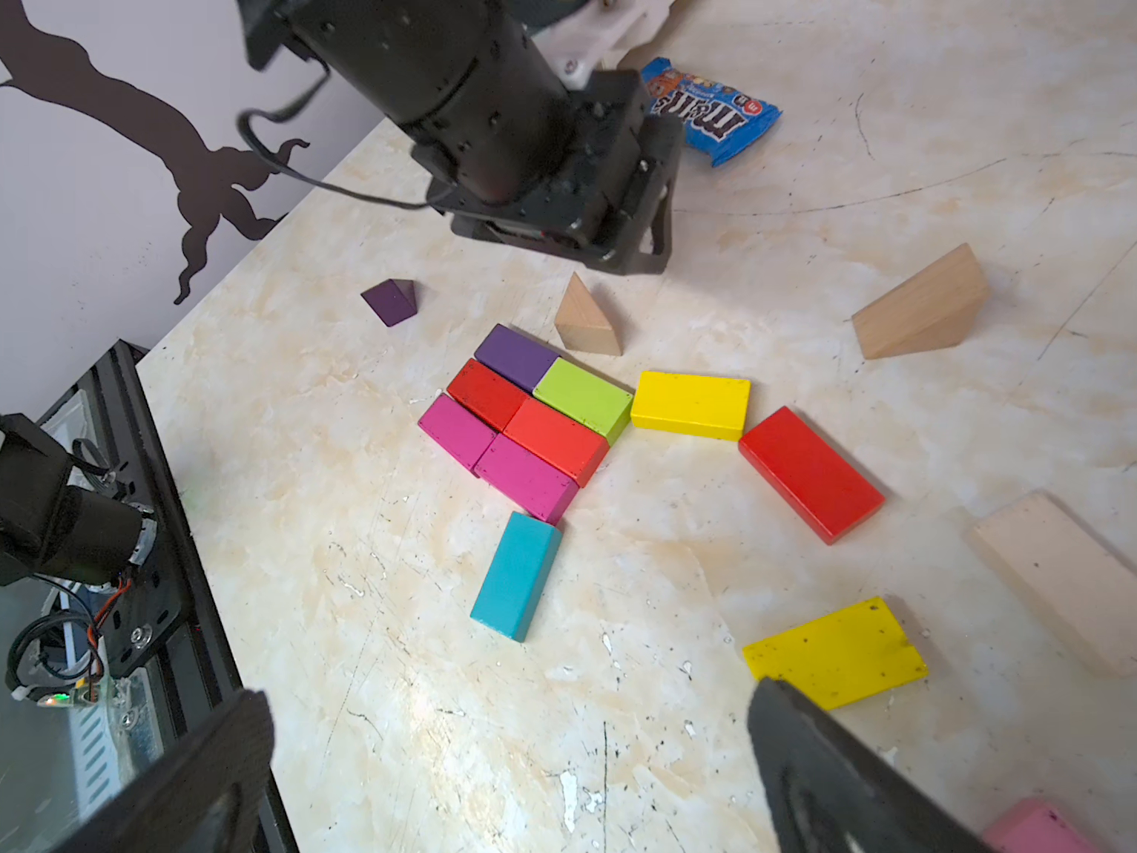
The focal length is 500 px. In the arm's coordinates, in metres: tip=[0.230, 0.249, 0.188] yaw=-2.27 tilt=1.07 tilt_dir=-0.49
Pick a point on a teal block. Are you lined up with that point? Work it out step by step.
Teal block: at (508, 598)
Where the gripper would land if it went straight down: (646, 746)
Gap right in the picture ≈ -0.063 m
Gap up in the picture ≈ 0.066 m
Picture right, in the arm's axes = (cos(yaw), sin(yaw)) = (cos(-2.27), sin(-2.27)) = (-0.644, -0.765)
Picture up, in the arm's axes = (-sin(yaw), cos(yaw)) = (0.765, -0.644)
Move = gap right * picture right + gap up * picture up = -0.063 * (-0.644, -0.765) + 0.066 * (0.765, -0.644) = (0.091, 0.006) m
New position = tip + move = (0.230, 0.249) + (0.091, 0.006) = (0.321, 0.255) m
Distance to move = sqrt(0.091^2 + 0.006^2) = 0.091 m
Lined up (within 0.02 m)? 0.091 >= 0.02, so no
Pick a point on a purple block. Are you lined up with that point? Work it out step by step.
Purple block: at (508, 354)
Where the gripper would land if it went straight down: (646, 746)
Gap right in the picture ≈ -0.060 m
Gap up in the picture ≈ 0.221 m
Picture right, in the arm's axes = (cos(yaw), sin(yaw)) = (cos(-2.27), sin(-2.27)) = (-0.644, -0.765)
Picture up, in the arm's axes = (-sin(yaw), cos(yaw)) = (0.765, -0.644)
Move = gap right * picture right + gap up * picture up = -0.060 * (-0.644, -0.765) + 0.221 * (0.765, -0.644) = (0.208, -0.096) m
New position = tip + move = (0.230, 0.249) + (0.208, -0.096) = (0.438, 0.153) m
Distance to move = sqrt(0.208^2 + (-0.096)^2) = 0.229 m
Lined up (within 0.02 m)? 0.229 >= 0.02, so no
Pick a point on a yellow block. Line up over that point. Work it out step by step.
Yellow block: at (849, 656)
Where the gripper would land if it went straight down: (646, 746)
Gap right in the picture ≈ 0.090 m
Gap up in the picture ≈ 0.028 m
Picture right, in the arm's axes = (cos(yaw), sin(yaw)) = (cos(-2.27), sin(-2.27)) = (-0.644, -0.765)
Picture up, in the arm's axes = (-sin(yaw), cos(yaw)) = (0.765, -0.644)
Move = gap right * picture right + gap up * picture up = 0.090 * (-0.644, -0.765) + 0.028 * (0.765, -0.644) = (-0.037, -0.087) m
New position = tip + move = (0.230, 0.249) + (-0.037, -0.087) = (0.193, 0.162) m
Distance to move = sqrt((-0.037)^2 + (-0.087)^2) = 0.095 m
Already lined up (within 0.02 m)? 0.095 >= 0.02, so no
